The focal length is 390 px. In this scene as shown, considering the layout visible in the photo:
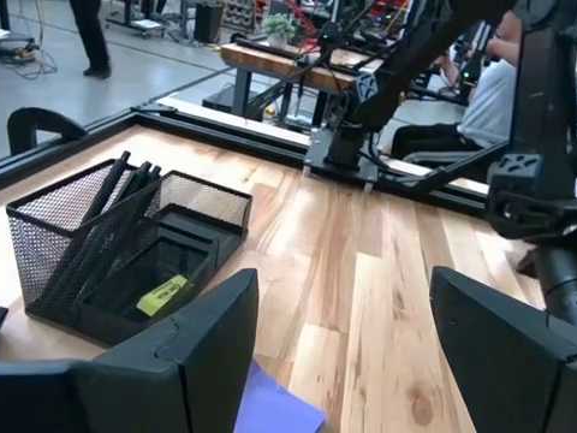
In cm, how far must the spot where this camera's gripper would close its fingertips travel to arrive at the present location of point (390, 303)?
33.0

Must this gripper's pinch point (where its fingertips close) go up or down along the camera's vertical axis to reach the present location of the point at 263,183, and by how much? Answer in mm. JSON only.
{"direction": "up", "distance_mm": 71}

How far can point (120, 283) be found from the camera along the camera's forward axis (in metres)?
0.350

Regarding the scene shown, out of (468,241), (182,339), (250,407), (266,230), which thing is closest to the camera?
(182,339)

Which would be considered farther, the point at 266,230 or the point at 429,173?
the point at 429,173

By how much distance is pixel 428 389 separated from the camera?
0.330 meters

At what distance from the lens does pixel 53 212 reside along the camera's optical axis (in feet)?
0.995

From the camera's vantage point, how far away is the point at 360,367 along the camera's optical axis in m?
0.339

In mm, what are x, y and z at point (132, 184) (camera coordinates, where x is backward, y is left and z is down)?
(-347, 134, -28)

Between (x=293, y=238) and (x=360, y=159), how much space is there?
27.0 centimetres

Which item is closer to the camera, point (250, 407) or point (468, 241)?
point (250, 407)

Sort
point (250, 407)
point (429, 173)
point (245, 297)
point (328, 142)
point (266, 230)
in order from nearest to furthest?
point (245, 297)
point (250, 407)
point (266, 230)
point (429, 173)
point (328, 142)

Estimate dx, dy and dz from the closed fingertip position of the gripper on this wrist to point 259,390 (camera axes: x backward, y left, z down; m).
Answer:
(-0.196, 0.041, 0.116)

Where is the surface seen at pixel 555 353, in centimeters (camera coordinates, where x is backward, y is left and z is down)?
(-5.8, -4.2, 2.2)

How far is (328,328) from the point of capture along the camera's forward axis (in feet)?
1.215

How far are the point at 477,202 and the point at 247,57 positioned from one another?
122.5 centimetres

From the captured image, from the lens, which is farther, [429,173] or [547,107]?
[429,173]

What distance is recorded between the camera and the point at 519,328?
66 mm

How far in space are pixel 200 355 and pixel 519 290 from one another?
1.743 ft

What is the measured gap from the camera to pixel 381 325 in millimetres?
387

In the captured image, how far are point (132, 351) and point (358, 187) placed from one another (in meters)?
0.617

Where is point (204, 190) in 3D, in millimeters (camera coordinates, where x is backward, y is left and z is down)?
(-481, 100, -31)

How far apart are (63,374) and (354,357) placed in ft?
1.115

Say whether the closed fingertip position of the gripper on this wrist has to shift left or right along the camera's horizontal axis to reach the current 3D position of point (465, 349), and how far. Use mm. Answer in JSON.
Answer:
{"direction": "right", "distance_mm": 22}

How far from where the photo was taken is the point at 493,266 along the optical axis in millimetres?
523

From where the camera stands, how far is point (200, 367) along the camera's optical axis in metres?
0.066

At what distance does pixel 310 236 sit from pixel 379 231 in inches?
4.25
